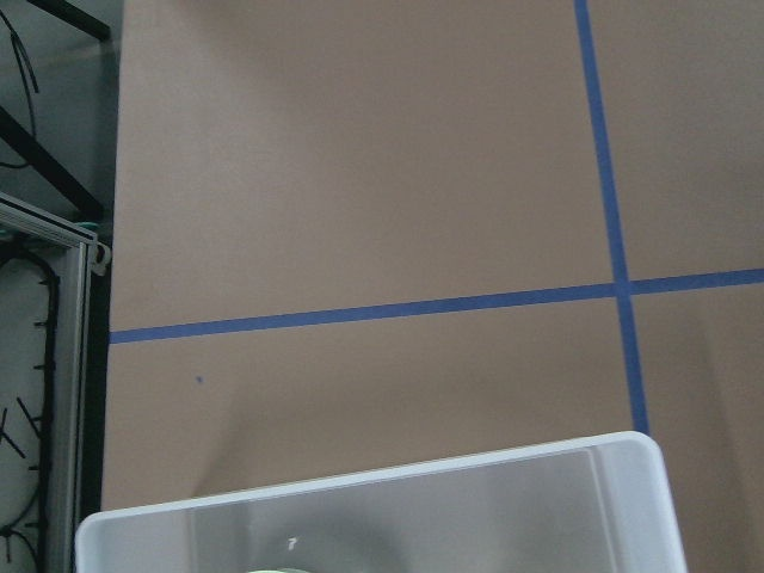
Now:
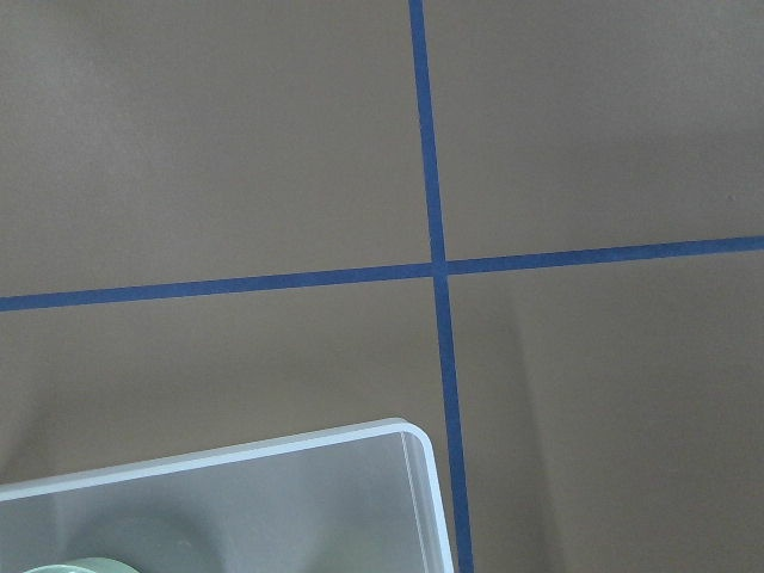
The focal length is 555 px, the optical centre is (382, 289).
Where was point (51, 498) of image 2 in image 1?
[246, 507]
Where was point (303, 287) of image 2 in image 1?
[482, 308]
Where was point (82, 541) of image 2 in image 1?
[275, 550]
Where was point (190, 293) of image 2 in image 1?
[373, 314]
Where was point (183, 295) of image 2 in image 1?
[366, 316]
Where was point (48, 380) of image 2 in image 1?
[244, 395]
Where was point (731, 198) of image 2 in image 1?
out of view
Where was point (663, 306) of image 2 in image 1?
out of view
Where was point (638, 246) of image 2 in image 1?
out of view
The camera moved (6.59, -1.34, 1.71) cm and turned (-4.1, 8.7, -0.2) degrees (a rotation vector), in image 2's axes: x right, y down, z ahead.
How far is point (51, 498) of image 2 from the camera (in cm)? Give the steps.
Match in image 1: (246, 507)
Lens distortion: small
Without the rotation = (246, 507) rotated by (4.1, -8.7, 0.2) degrees = (157, 471)
Disparity in x = 157 - 51 = 106 px
Pixels from centre = 157 - 382 = -225 px
Depth = (focal length * move right - pixels from centre * move ahead) / disparity = (555 * 6.59 - (-225) * 1.71) / 106 = (3657.45 - (-384.75)) / 106 = 4042.2 / 106 = 38.1 cm
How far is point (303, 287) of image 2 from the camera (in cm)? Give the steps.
Match in image 1: (482, 308)
Lens distortion: small
Without the rotation = (482, 308) rotated by (4.1, -8.7, 0.2) degrees = (397, 268)
Disparity in x = 397 - 303 = 94 px
Pixels from centre = 397 - 382 = 15 px
Depth = (focal length * move right - pixels from centre * move ahead) / disparity = (555 * 6.59 - 15 * 1.71) / 94 = (3657.45 - 25.65) / 94 = 3631.8 / 94 = 38.6 cm
